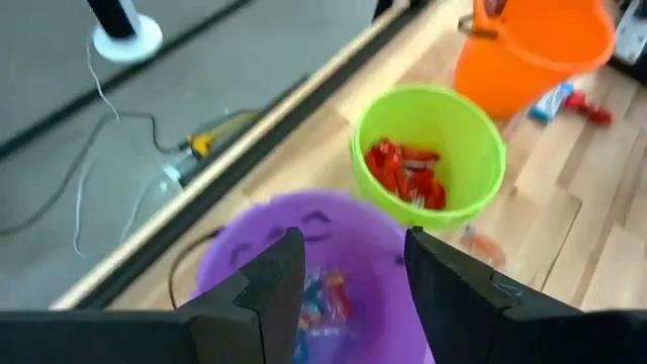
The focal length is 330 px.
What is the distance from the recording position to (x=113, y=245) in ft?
3.786

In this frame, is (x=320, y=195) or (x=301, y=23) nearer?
(x=320, y=195)

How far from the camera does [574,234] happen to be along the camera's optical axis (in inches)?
16.41

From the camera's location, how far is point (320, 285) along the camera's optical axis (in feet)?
1.146

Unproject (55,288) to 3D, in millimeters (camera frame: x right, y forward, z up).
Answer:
(-908, 1083, -346)

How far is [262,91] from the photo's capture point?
1483mm

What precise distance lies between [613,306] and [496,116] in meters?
0.275

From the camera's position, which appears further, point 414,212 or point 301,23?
point 301,23

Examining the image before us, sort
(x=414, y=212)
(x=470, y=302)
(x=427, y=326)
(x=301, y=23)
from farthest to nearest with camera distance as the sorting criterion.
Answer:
(x=301, y=23), (x=414, y=212), (x=427, y=326), (x=470, y=302)

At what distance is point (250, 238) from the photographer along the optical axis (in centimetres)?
27.9

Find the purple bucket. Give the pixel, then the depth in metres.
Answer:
[324,273], 0.353 metres

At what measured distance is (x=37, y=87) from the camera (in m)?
1.396

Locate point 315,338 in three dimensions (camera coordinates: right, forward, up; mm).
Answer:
(-11, 331, -155)

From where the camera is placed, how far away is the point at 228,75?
4.946ft

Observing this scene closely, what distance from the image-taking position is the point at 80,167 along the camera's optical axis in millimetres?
1265

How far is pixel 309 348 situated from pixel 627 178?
0.495m

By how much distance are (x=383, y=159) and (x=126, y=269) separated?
303 millimetres

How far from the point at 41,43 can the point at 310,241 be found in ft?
6.149
